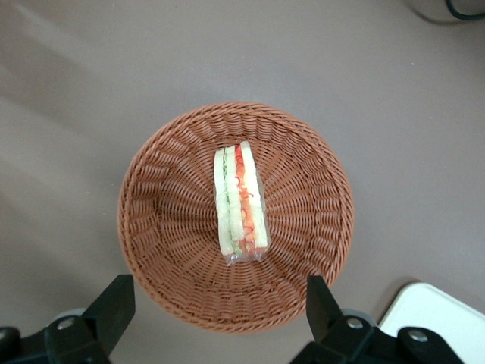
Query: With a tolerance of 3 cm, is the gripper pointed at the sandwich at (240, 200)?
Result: Yep
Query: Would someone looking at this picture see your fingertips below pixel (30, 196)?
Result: Yep
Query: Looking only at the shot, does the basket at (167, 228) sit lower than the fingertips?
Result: Nope
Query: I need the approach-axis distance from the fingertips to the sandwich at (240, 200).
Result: 15.4 cm
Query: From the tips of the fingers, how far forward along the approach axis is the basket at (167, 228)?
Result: 24.1 cm
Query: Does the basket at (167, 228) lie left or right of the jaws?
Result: Left
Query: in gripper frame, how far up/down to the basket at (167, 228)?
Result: Down 4.7 cm
